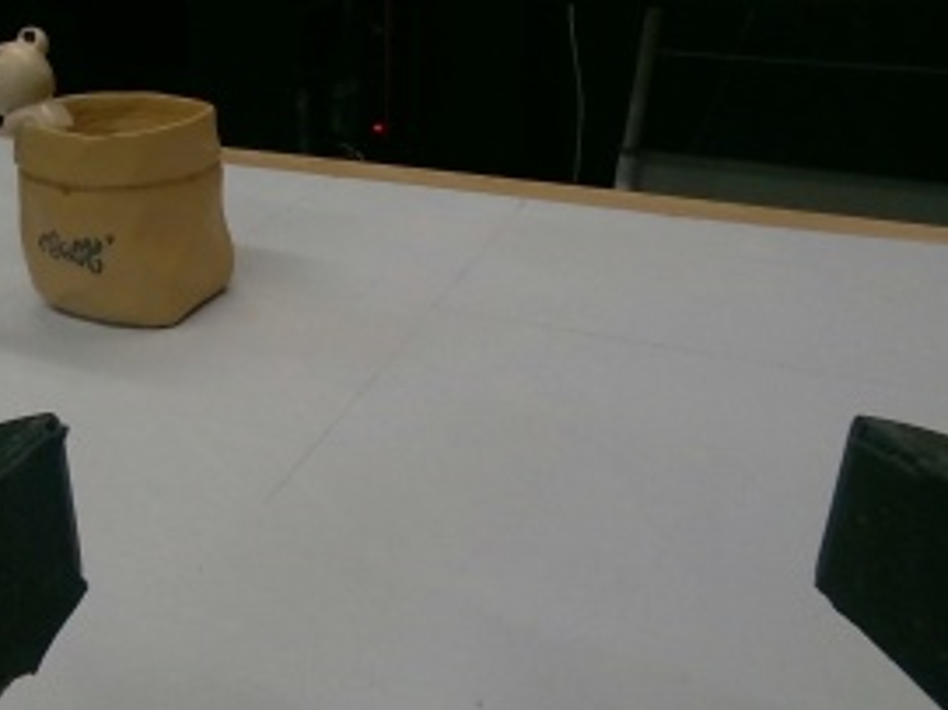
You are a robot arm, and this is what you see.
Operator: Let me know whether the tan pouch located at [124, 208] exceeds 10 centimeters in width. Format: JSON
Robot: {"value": false}
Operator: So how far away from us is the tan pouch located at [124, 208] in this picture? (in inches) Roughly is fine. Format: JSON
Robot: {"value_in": 11}
